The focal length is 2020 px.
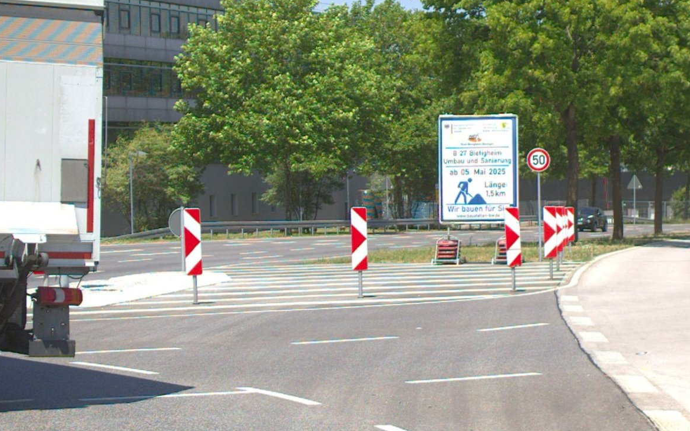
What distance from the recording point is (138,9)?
14.0 meters

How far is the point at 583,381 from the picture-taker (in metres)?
17.2

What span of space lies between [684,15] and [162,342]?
58346mm

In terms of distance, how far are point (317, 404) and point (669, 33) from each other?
55.8 meters

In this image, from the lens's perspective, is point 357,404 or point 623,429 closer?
point 623,429

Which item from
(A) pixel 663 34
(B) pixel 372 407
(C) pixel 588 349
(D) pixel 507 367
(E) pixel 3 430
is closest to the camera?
(E) pixel 3 430

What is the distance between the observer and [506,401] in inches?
606

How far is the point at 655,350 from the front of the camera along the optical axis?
2091cm

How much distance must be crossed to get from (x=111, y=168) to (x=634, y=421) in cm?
401

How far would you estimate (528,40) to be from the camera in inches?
2756

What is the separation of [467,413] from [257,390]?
2.33 meters

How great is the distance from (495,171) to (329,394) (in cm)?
3555

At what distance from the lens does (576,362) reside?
19.2 m

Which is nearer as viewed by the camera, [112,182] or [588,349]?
[112,182]

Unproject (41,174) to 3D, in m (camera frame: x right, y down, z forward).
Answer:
(-2.05, -0.27, 13.62)

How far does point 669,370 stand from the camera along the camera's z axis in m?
18.5

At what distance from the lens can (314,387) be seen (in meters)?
16.4

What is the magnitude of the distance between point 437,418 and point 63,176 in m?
3.07

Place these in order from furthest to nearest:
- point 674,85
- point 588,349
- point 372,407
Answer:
point 674,85 → point 588,349 → point 372,407

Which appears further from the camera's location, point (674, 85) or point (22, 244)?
point (674, 85)

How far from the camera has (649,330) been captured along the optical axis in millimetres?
24230

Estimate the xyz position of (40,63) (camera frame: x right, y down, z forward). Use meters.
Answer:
(-2.05, -1.02, 13.60)

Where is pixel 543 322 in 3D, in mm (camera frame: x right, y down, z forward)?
(2498, 1341, 25413)
